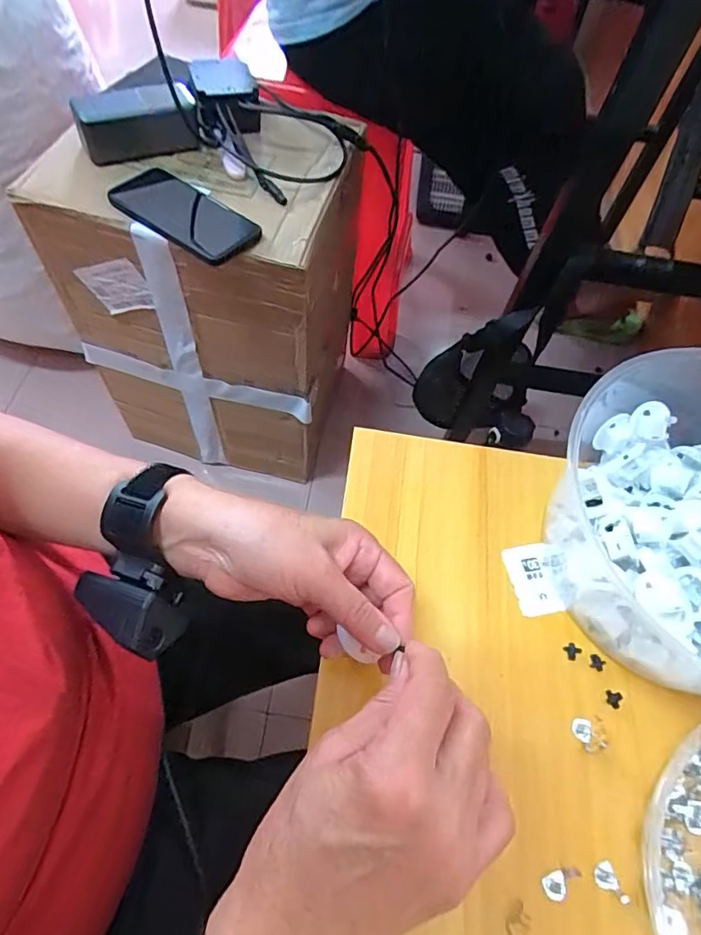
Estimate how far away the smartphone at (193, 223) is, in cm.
55.5
